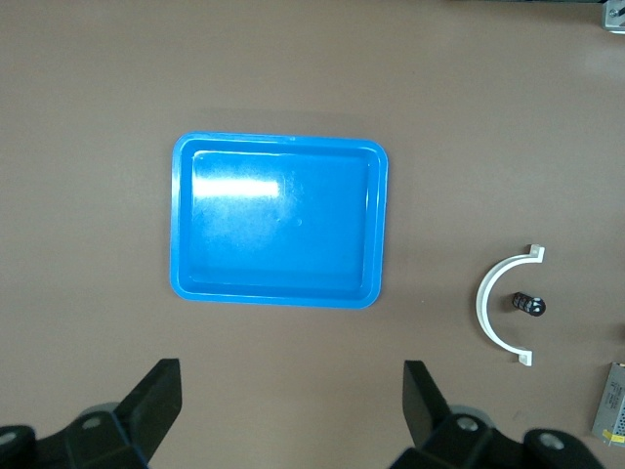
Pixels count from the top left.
**Question:** Let me know the depth of point <365, 354>.
**Answer:** Measured from the camera, point <365, 354> is 25.0in away.

**Question:** Let me know the depth of point <55, 440>.
**Answer:** Measured from the camera, point <55, 440> is 4.1in away.

**Question:** Let me know the depth of point <210, 453>.
**Answer:** Measured from the camera, point <210, 453> is 25.4in away.

**Question:** Let me know the depth of point <556, 179>.
**Answer:** Measured from the camera, point <556, 179> is 24.3in away.

**Question:** Let me know the depth of point <204, 109>.
**Answer:** Measured from the camera, point <204, 109> is 23.7in away.

**Question:** Let me know the depth of point <293, 388>.
**Answer:** Measured from the camera, point <293, 388> is 25.1in away.

**Question:** In this picture, how far from the camera is point <103, 122>?
**Answer:** The depth at point <103, 122> is 23.7in.

